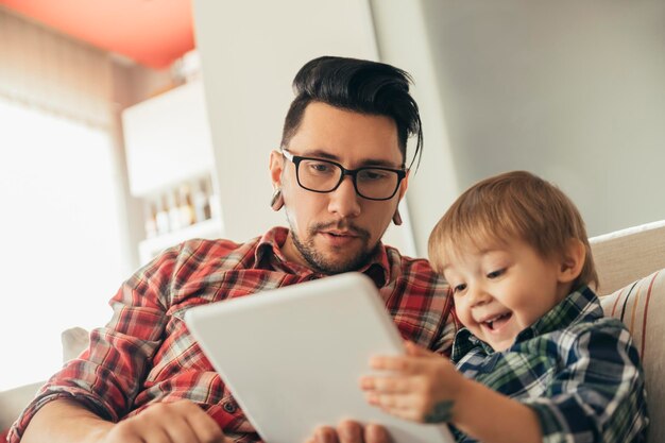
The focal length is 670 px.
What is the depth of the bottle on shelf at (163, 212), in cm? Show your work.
Edge pixels: (160, 195), (164, 233)
Physical span ~ 26.9 cm
Apparent span = sqrt((164 - 160)**2 + (233 - 195)**2) = 38 px
Distance = focal length * physical span / apparent span = 670 * 26.9 / 38 = 474.3 cm
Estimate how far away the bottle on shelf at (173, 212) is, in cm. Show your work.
Edge pixels: (172, 190), (175, 231)
Physical span ~ 28.5 cm
Apparent span = sqrt((175 - 172)**2 + (231 - 190)**2) = 41 px
Distance = focal length * physical span / apparent span = 670 * 28.5 / 41 = 465.7 cm
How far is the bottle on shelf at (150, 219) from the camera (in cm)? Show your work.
Edge pixels: (149, 200), (151, 237)
Physical span ~ 26.5 cm
Apparent span = sqrt((151 - 149)**2 + (237 - 200)**2) = 37 px
Distance = focal length * physical span / apparent span = 670 * 26.5 / 37 = 479.9 cm
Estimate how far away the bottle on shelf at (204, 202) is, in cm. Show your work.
Edge pixels: (202, 178), (204, 220)
Physical span ~ 28.9 cm
Apparent span = sqrt((204 - 202)**2 + (220 - 178)**2) = 42 px
Distance = focal length * physical span / apparent span = 670 * 28.9 / 42 = 461.0 cm
